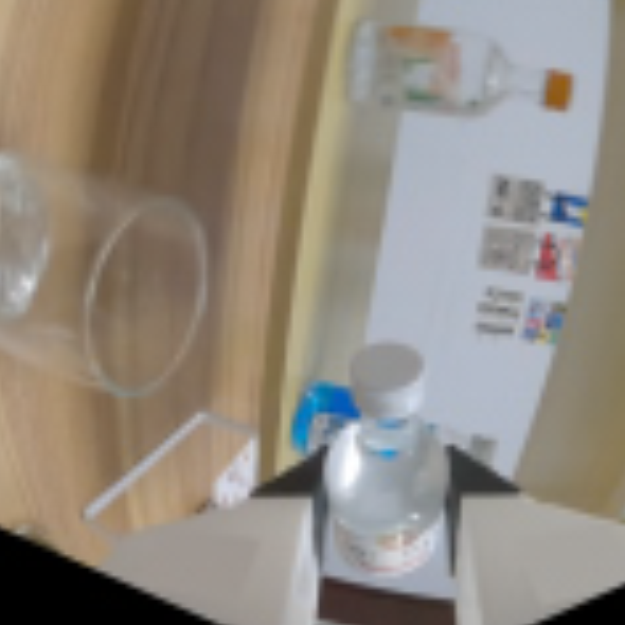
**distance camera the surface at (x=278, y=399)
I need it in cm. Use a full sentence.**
Measured from the camera, the surface at (x=278, y=399) is 20.3 centimetres away.

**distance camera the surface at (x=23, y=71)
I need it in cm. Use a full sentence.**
Measured from the camera, the surface at (x=23, y=71) is 17.8 centimetres away.

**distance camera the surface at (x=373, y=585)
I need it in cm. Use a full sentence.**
Measured from the camera, the surface at (x=373, y=585) is 270.4 centimetres away.

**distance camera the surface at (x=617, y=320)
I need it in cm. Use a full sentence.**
Measured from the camera, the surface at (x=617, y=320) is 21.9 centimetres away.

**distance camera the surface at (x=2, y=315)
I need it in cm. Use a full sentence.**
Measured from the camera, the surface at (x=2, y=315) is 12.0 centimetres away.

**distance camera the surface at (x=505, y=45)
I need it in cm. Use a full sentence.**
Measured from the camera, the surface at (x=505, y=45) is 159.8 centimetres away.

